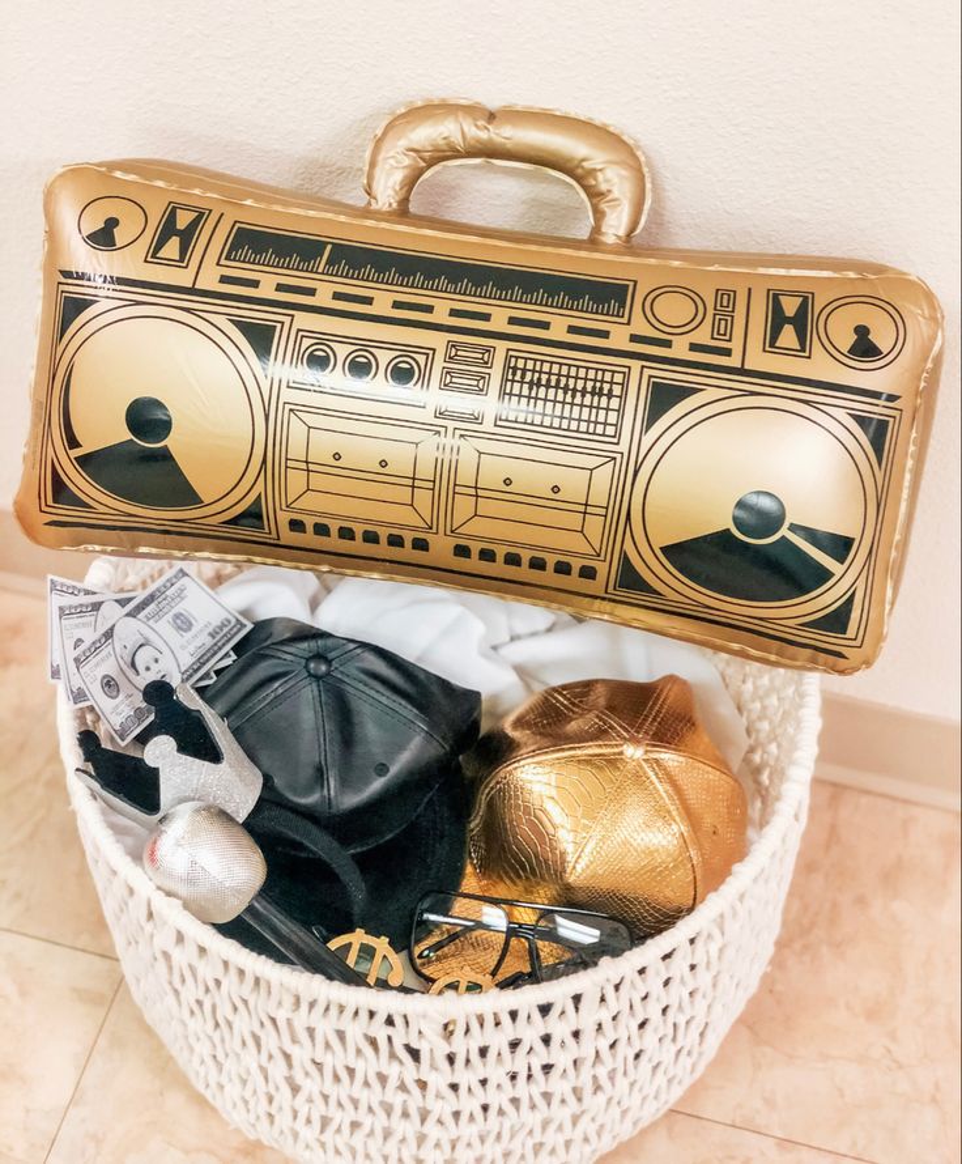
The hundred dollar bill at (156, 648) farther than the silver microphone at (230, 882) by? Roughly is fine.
15 centimeters.
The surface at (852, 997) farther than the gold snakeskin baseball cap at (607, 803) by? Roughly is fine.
25 centimeters.
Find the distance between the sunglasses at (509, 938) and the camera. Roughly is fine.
105 centimeters.
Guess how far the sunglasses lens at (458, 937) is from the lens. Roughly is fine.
107 centimeters.
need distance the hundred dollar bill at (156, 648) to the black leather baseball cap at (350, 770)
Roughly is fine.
17 centimeters.
